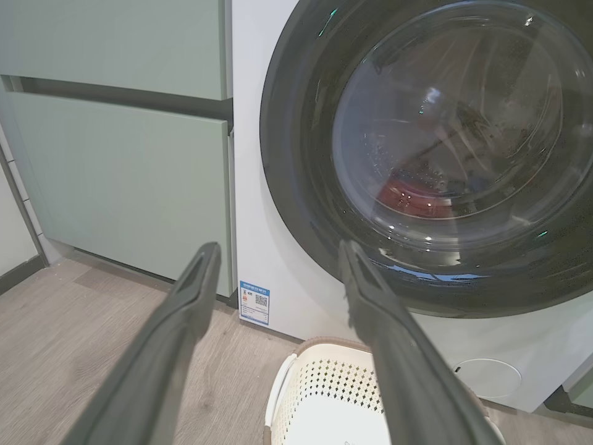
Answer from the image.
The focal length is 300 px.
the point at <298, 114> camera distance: 39.1 cm
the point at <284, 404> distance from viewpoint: 47.8 cm
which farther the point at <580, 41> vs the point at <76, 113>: the point at <76, 113>
